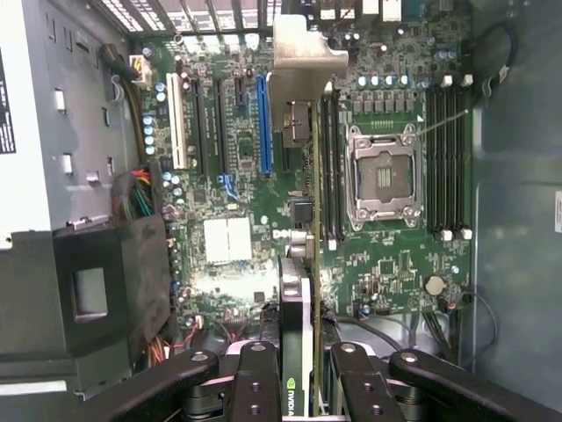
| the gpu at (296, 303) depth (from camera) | 127 millimeters |
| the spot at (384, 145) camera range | 337 millimeters |
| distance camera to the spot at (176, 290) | 348 millimeters |
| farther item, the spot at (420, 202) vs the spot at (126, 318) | the spot at (420, 202) |
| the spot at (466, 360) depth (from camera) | 369 millimeters |
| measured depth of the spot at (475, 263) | 351 millimeters |
